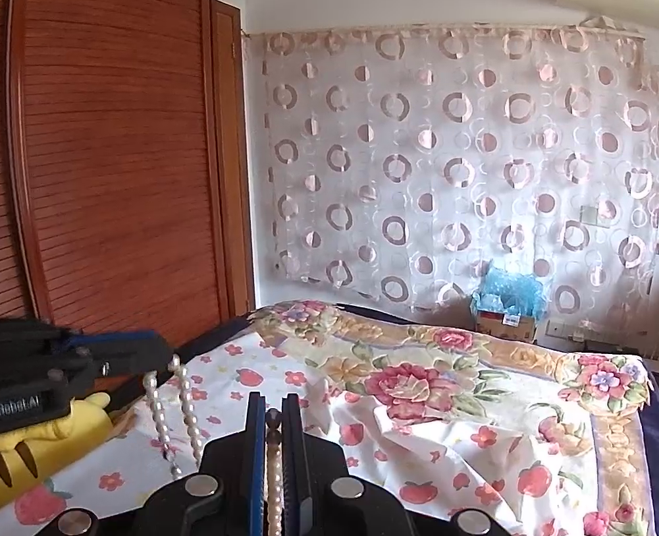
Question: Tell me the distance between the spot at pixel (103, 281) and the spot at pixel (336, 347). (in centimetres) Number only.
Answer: 76.9

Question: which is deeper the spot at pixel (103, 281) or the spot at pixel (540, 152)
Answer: spot at pixel (540, 152)

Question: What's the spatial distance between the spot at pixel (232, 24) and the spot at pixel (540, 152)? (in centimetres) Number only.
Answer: 178.9

